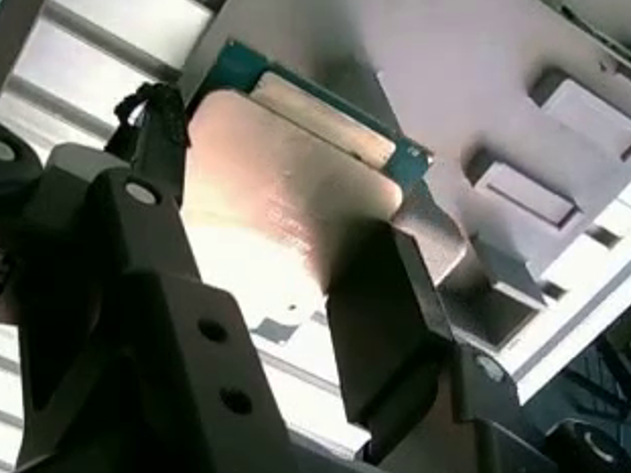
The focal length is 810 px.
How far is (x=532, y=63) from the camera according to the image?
1.240 ft

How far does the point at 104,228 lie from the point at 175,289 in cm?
1.7

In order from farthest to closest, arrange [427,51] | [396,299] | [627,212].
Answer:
[627,212], [427,51], [396,299]

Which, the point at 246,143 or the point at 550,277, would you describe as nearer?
the point at 246,143

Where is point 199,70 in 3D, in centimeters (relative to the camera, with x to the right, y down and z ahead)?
(-5.3, -7.5, 36.1)

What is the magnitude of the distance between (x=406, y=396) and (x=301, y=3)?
0.252 m

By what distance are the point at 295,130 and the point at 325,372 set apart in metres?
0.338

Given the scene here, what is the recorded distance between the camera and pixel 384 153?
155mm

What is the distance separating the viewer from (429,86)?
377 mm

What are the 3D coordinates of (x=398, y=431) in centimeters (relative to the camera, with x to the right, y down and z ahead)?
(1.3, 3.1, 12.8)

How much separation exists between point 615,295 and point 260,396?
0.417 meters

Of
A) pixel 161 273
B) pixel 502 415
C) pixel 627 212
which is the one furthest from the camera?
pixel 627 212

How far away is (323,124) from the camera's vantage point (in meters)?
0.150

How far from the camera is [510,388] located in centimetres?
12.5

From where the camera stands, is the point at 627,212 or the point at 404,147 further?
the point at 627,212

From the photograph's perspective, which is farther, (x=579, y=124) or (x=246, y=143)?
(x=579, y=124)

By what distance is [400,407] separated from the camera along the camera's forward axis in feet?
0.432

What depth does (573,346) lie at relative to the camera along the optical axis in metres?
0.480

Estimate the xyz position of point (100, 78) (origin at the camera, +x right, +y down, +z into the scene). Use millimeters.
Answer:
(-99, -73, 361)

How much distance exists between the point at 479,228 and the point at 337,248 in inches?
10.63

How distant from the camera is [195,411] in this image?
0.076 meters

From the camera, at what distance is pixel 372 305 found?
0.152 meters
